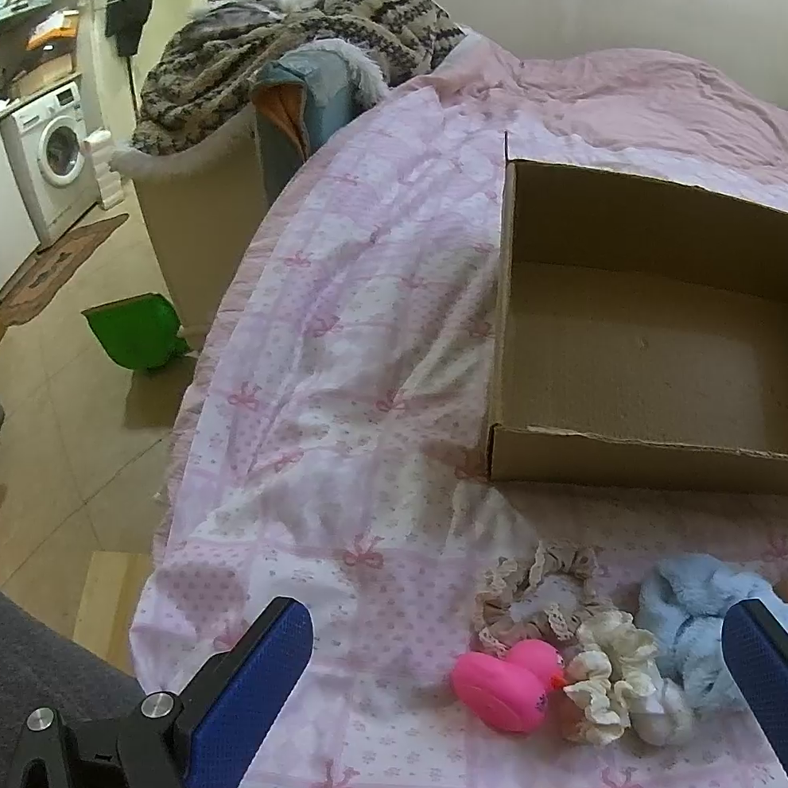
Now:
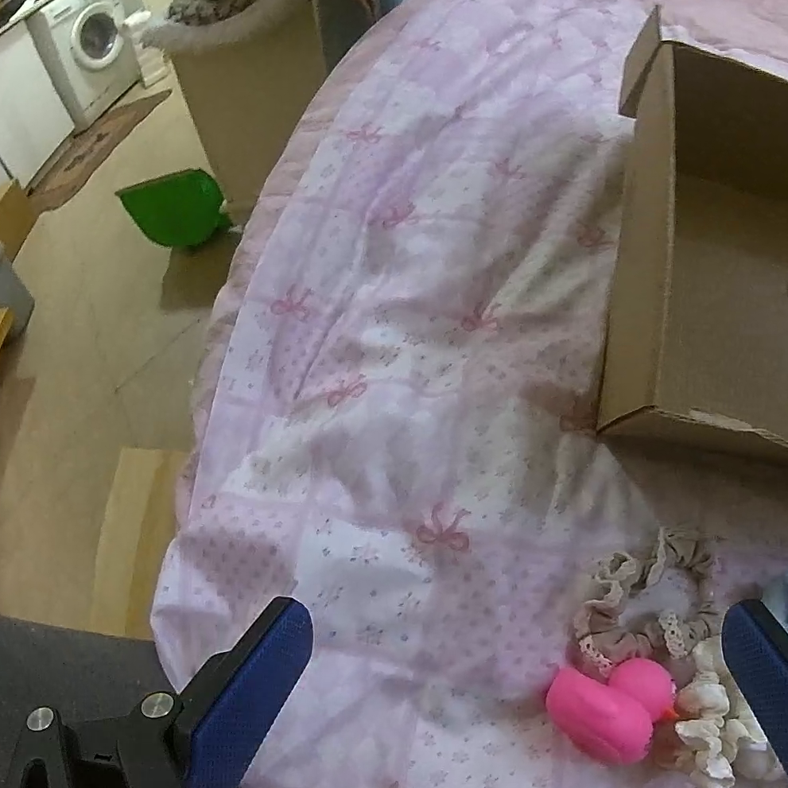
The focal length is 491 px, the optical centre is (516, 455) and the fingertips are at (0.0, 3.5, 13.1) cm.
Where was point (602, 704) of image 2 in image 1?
[496, 669]
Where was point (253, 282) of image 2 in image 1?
[214, 380]
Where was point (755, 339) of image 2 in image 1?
[617, 388]
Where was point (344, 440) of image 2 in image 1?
[285, 491]
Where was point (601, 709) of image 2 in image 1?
[495, 672]
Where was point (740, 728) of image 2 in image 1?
[628, 688]
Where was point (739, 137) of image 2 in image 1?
[583, 225]
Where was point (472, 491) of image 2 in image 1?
[384, 522]
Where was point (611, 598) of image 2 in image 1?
[495, 587]
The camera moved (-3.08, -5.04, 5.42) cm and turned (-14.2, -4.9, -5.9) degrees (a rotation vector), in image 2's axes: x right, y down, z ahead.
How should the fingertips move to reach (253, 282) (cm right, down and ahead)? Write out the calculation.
In image 1: (214, 380)
Lens distortion: too large to triangulate
Depth ~ 24.4 cm
Right of the camera ~ -15.4 cm
Down from the camera ~ -10.1 cm
Offset = (right, down, depth) - fingertips = (-15.4, -10.1, 24.4) - (0.0, 3.5, 13.1) = (-15.4, -13.6, 11.3) cm
Would the fingertips close on that exact spot? no
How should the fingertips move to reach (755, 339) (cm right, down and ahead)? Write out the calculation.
In image 1: (617, 388)
Lens distortion: too large to triangulate
Depth ~ 25.4 cm
Right of the camera ~ 13.8 cm
Down from the camera ~ -6.7 cm
Offset = (right, down, depth) - fingertips = (13.8, -6.7, 25.4) - (0.0, 3.5, 13.1) = (13.8, -10.2, 12.3) cm
Would the fingertips close on that exact spot? no
